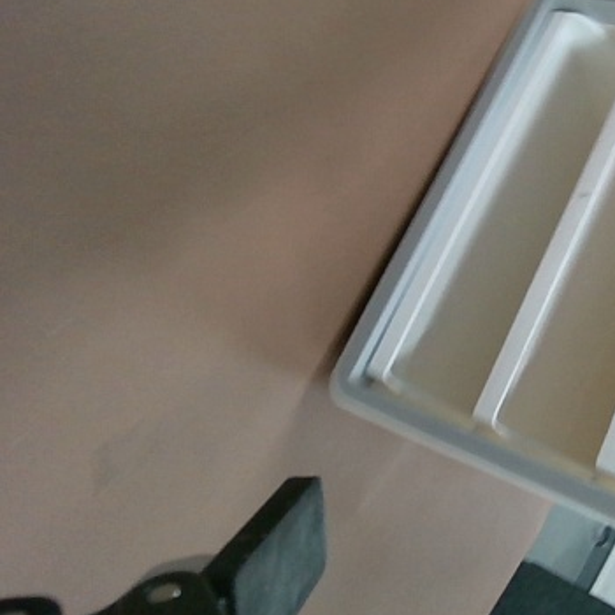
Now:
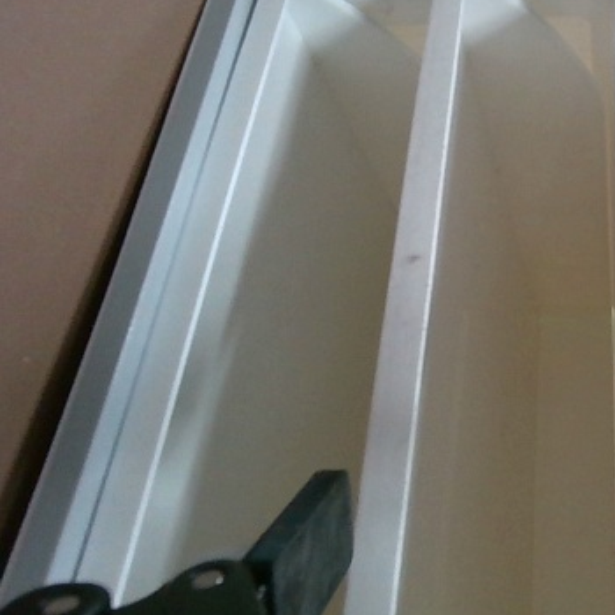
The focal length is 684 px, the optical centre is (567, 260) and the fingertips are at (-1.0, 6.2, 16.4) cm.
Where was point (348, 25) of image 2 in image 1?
[598, 40]
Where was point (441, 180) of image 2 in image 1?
[614, 154]
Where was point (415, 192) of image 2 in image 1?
[597, 159]
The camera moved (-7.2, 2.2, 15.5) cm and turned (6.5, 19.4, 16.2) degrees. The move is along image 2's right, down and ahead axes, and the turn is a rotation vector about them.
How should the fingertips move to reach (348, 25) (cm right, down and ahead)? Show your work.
Match in image 1: (598, 40)
Lens distortion: small
With the camera's turn undone = (598, 40) rotated by (-6.5, -19.4, -16.2) degrees = (311, 146)
Shift in y = 146 - 25 = 121 px
Pixels from centre = 146 - 260 = -114 px
Depth = (focal length * move down - pixels from centre * move ahead) / shift = (684 * 2.2 - (-114) * 15.5) / 121 = (1504.8 - (-1767)) / 121 = 3271.8 / 121 = 27.0 cm
Right of the camera = (x - centre x) * depth / focal length = (348 - 567) * 27.0 / 684 = -8.6 cm
Down from the camera = (y - centre y) * depth / focal length = (25 - 260) * 27.0 / 684 = -9.3 cm
Offset = (right, down, depth) - fingertips = (-8.6, -9.3, 27.0) - (-1.0, 6.2, 16.4) = (-7.6, -15.5, 10.6) cm
Would the fingertips close on that exact spot? no
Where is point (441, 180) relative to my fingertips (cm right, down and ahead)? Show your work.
Match in image 1: (614, 154)
Lens distortion: small
With the camera's turn undone = (614, 154) rotated by (-6.5, -19.4, -16.2) degrees = (360, 254)
Shift in x = 360 - 441 = -81 px
Pixels from centre = 360 - 567 = -207 px
Depth = (focal length * move right - pixels from centre * move ahead) / shift = (684 * (-7.2) - (-207) * 15.5) / (-81) = (-4924.8 - (-3208.5)) / (-81) = -1716.3 / (-81) = 21.2 cm
Right of the camera = (x - centre x) * depth / focal length = (441 - 567) * 21.2 / 684 = -3.9 cm
Down from the camera = (y - centre y) * depth / focal length = (180 - 260) * 21.2 / 684 = -2.5 cm
Offset = (right, down, depth) - fingertips = (-3.9, -2.5, 21.2) - (-1.0, 6.2, 16.4) = (-2.9, -8.7, 4.8) cm
Would the fingertips close on that exact spot? no
